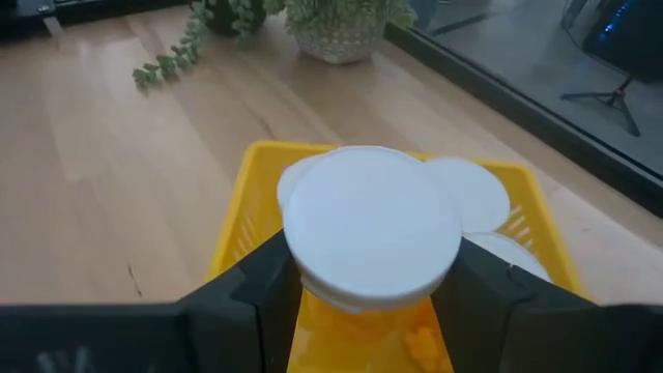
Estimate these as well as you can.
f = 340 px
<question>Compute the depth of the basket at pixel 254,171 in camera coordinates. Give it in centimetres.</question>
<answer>17.1cm</answer>
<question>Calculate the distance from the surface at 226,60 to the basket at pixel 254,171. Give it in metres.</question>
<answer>0.215m</answer>
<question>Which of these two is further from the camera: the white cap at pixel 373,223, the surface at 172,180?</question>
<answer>the surface at 172,180</answer>
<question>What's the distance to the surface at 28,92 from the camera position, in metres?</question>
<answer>0.286m</answer>
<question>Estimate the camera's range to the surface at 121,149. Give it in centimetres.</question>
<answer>25.0cm</answer>
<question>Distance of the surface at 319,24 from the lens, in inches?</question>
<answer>11.3in</answer>
